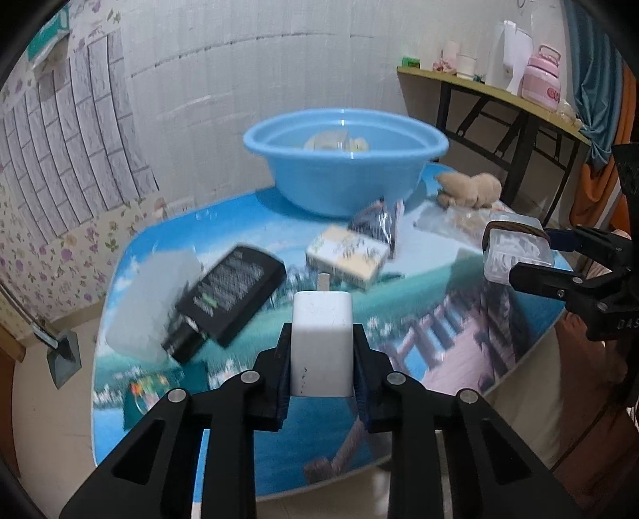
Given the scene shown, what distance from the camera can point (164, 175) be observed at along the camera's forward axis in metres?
0.622

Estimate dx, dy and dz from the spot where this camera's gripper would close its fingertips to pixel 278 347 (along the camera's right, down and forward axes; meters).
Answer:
(-0.017, -0.003, -0.039)

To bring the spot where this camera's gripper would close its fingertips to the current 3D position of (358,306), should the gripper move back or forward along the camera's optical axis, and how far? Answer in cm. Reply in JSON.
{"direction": "forward", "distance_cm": 6.5}

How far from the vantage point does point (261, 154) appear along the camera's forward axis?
21.2 centimetres

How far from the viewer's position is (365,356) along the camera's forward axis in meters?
0.089

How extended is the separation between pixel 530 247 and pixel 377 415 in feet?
0.518

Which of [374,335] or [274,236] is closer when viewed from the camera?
[374,335]

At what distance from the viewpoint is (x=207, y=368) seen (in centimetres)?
15.9

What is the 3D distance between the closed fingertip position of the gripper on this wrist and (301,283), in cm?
8.9

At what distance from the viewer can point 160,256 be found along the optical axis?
209mm

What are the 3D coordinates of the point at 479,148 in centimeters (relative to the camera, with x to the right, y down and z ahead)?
(54.9, -41.0, 64.5)

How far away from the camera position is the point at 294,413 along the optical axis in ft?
0.451

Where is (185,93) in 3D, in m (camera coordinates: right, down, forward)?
(-0.384, -0.490, 0.484)

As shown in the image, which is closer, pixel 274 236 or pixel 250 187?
pixel 274 236

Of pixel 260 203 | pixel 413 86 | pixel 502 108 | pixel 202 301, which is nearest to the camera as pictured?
pixel 202 301

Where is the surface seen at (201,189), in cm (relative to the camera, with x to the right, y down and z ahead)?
(-39.6, -25.8, 71.7)

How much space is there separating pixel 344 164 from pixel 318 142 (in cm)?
12.4

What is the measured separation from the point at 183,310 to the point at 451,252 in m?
0.261

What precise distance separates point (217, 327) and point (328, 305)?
4.08 inches

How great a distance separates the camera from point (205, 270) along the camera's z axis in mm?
234

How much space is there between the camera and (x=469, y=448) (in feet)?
0.136

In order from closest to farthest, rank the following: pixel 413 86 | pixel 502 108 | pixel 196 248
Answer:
pixel 196 248, pixel 502 108, pixel 413 86

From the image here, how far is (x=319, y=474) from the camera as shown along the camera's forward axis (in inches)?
4.25

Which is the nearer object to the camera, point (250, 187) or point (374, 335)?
point (374, 335)

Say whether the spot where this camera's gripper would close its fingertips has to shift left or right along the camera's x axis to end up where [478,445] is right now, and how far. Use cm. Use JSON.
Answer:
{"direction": "right", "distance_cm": 4.1}

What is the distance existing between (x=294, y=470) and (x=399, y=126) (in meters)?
0.427

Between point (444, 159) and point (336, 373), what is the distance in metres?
1.273
